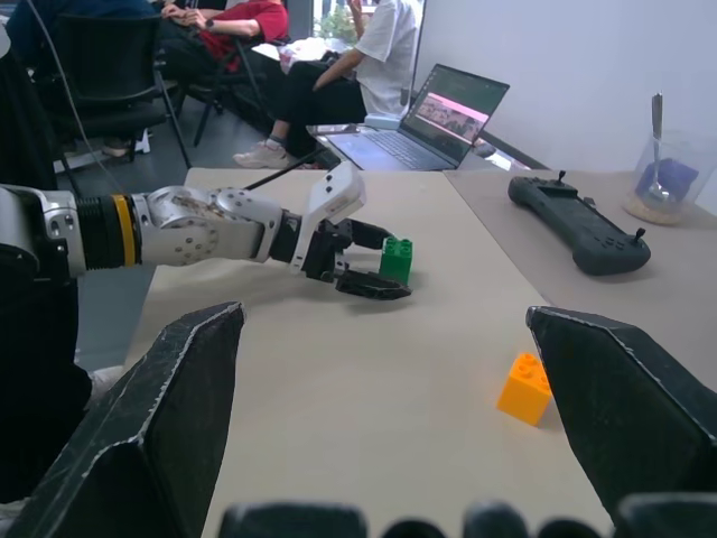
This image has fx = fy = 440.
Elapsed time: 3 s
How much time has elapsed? 3 seconds
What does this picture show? A robot arm holds a green block at a table, seen from between the dark jaws of another gripper.
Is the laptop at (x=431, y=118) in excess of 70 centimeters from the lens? Yes.
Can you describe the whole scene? A white and black robot arm reaches across a pale tabletop with a green block in its gripper, and an orange block sits nearby. An open laptop, a dark handheld device and a clear cup holding a spoon-like utensil are further back. People are sitting on chairs in the background, and dark gripper jaws frame the view.
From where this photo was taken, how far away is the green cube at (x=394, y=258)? 44.4 centimeters.
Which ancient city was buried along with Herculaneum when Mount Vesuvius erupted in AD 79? Pompeii was buried in that eruption.
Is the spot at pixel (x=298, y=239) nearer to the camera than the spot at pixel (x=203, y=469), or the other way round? The spot at pixel (x=203, y=469).
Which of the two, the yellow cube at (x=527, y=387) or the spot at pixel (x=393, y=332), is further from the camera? The spot at pixel (x=393, y=332).
